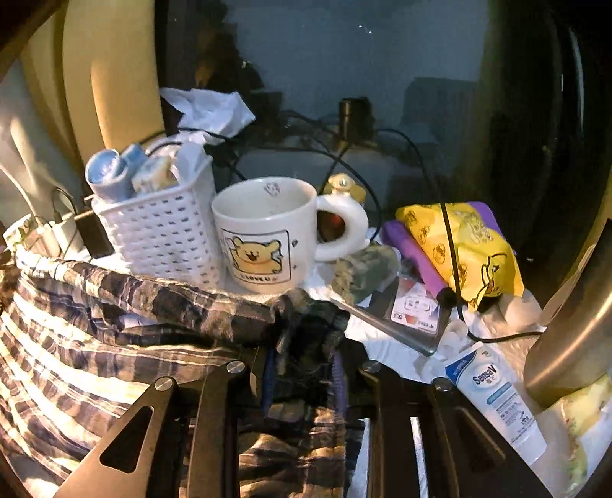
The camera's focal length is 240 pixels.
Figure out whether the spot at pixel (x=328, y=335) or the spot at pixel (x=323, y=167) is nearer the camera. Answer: The spot at pixel (x=328, y=335) is closest.
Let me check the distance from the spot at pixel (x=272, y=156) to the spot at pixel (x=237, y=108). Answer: It's about 3.0 inches.
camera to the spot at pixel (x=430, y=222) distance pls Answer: About 8.3 inches.
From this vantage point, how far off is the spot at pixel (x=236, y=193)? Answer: Its depth is about 9.1 inches.
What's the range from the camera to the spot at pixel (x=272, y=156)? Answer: Maybe 10.6 inches.
